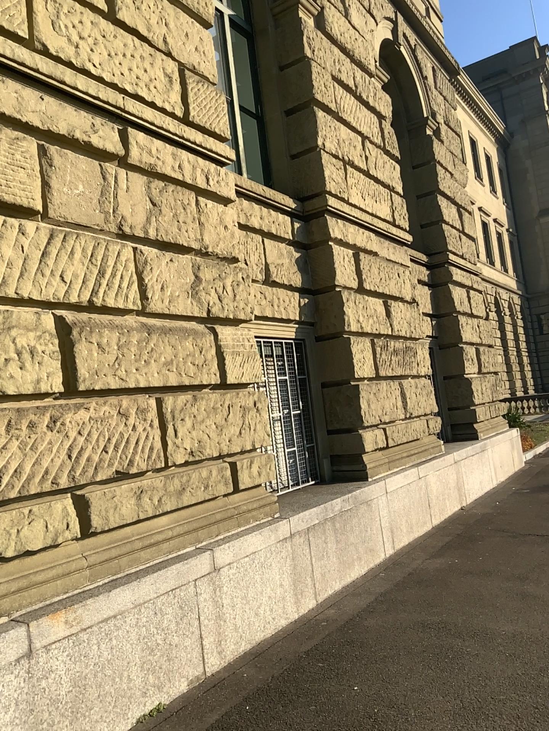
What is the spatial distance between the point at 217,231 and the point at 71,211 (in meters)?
1.49

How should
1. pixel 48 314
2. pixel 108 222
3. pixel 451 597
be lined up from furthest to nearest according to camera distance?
1. pixel 451 597
2. pixel 108 222
3. pixel 48 314

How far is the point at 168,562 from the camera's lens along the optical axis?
361cm

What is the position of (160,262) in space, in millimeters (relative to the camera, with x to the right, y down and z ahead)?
(-773, -649, 4156)

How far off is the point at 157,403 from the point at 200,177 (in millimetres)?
1932

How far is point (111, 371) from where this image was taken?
3584mm

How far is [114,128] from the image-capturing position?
13.1ft

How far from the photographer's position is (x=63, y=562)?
3.13 m

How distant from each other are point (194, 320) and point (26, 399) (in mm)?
1488

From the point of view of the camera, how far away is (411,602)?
173 inches

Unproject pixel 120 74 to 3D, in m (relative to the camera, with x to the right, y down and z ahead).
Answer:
(-1.03, -1.90, 4.07)

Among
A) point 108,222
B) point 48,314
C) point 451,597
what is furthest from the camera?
point 451,597

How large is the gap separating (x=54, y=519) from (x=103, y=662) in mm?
750

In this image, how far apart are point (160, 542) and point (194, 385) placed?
41.7 inches

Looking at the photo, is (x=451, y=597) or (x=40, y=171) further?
(x=451, y=597)

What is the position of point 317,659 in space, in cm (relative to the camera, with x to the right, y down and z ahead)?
(27, 184, 370)

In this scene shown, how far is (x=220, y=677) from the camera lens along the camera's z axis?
3498 mm

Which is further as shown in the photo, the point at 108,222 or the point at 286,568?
the point at 286,568

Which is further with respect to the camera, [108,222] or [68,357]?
[108,222]

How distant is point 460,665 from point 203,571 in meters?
1.59

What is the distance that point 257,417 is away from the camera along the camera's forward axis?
4781mm

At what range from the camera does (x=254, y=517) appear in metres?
4.50

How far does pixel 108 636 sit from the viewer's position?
10.2 ft
